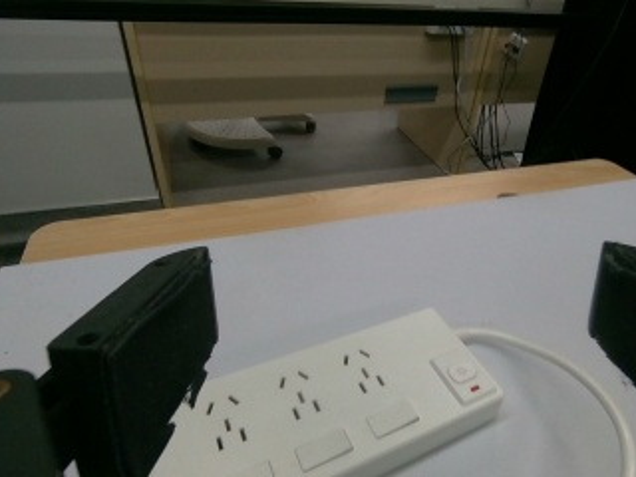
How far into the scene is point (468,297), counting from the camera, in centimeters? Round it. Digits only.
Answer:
37
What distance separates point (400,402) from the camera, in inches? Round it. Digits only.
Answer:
10
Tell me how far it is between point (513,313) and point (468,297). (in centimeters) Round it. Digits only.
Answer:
4
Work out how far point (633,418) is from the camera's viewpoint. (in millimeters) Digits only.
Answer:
276
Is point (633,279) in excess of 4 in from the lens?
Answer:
No
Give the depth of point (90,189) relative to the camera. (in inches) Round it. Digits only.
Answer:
56
